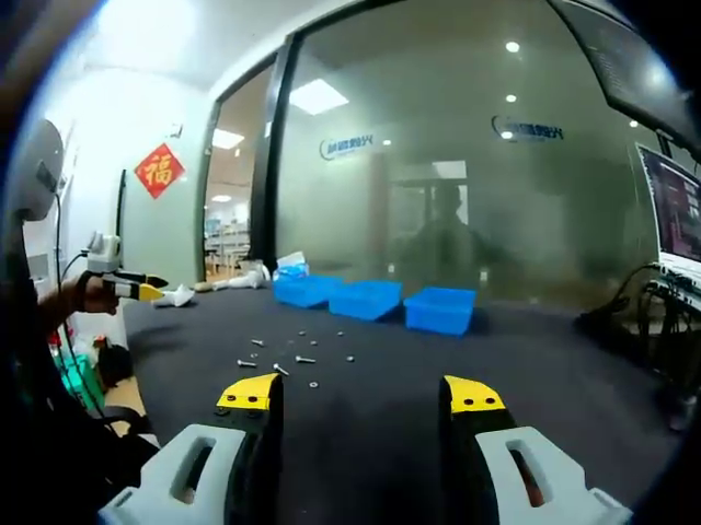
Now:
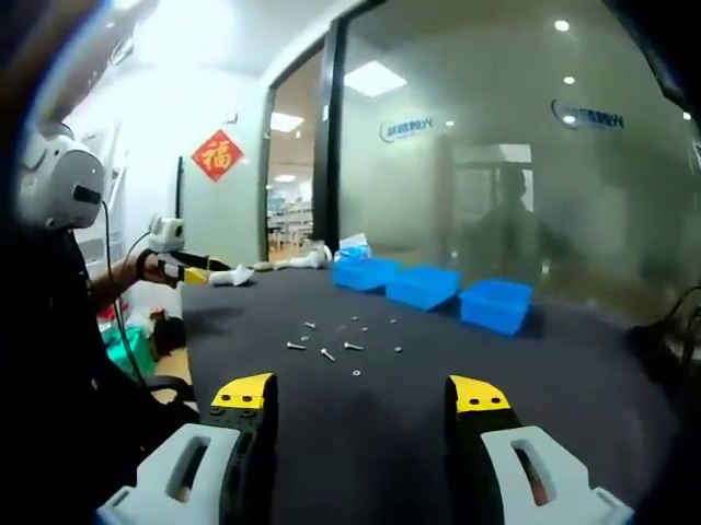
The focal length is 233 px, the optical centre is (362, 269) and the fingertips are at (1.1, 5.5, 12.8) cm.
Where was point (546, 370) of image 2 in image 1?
[501, 361]
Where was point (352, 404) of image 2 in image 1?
[326, 412]
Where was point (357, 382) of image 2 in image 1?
[317, 393]
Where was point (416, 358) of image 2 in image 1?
[371, 365]
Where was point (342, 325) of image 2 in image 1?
[290, 340]
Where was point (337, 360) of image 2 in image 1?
[292, 374]
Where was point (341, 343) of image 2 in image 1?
[293, 357]
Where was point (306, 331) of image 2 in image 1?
[254, 349]
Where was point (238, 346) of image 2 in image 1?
[188, 367]
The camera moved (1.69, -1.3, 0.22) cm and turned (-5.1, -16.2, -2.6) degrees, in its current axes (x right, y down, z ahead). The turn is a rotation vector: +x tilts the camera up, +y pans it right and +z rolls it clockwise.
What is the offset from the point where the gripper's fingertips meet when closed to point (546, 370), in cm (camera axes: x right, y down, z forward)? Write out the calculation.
In image 1: (501, 361)
Lens distortion: too large to triangulate
Estimated depth: about 21.3 cm
Right of the camera: about 24.2 cm
Down from the camera: about 13.3 cm
Offset = (right, down, depth) - fingertips = (24.2, 13.3, 21.3) - (1.1, 5.5, 12.8) = (23.1, 7.8, 8.5) cm
Between the fingers? no
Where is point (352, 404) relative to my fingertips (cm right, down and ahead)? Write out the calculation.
In image 1: (326, 412)
Lens distortion: too large to triangulate
Estimated depth: about 20.2 cm
Right of the camera: about -1.0 cm
Down from the camera: about 13.3 cm
Offset = (right, down, depth) - fingertips = (-1.0, 13.3, 20.2) - (1.1, 5.5, 12.8) = (-2.1, 7.8, 7.4) cm
Between the fingers? no
